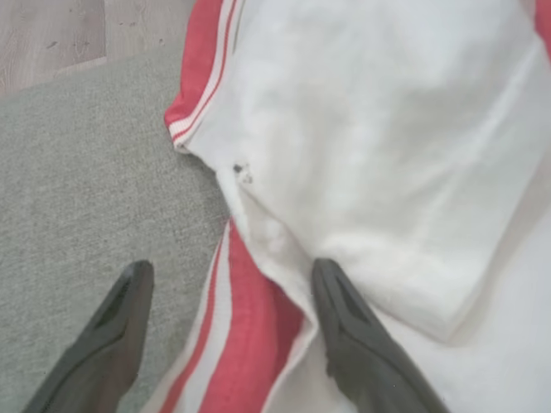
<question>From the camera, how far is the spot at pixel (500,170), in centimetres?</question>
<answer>The spot at pixel (500,170) appears at a camera distance of 10.2 centimetres.</answer>
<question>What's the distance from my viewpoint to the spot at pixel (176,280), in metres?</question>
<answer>The z-distance from the camera to the spot at pixel (176,280) is 0.116 metres.</answer>
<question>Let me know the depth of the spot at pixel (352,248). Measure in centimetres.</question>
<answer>Seen from the camera, the spot at pixel (352,248) lies at a depth of 10.2 centimetres.</answer>
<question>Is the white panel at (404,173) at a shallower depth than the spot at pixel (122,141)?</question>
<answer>Yes.</answer>
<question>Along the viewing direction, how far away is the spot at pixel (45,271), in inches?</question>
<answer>The spot at pixel (45,271) sits 4.9 inches from the camera.</answer>
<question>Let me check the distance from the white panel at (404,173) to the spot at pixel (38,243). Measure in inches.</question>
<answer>The real-world distance between the white panel at (404,173) and the spot at pixel (38,243) is approximately 4.7 inches.</answer>
